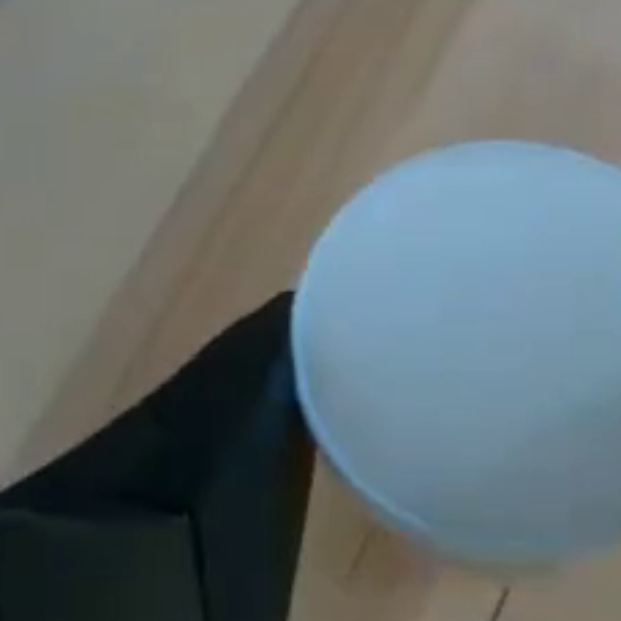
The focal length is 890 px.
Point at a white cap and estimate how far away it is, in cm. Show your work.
Location: (513, 328)
Edges: (509, 142), (509, 562)
Span in the image = 562 - 142 = 420 px
Actual span ~ 4.3 cm
Depth = focal length * actual span / span in the image = 890 * 4.3 / 420 = 9.1 cm
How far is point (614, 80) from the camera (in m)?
0.18
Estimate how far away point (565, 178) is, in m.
0.10
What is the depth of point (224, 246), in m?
0.16
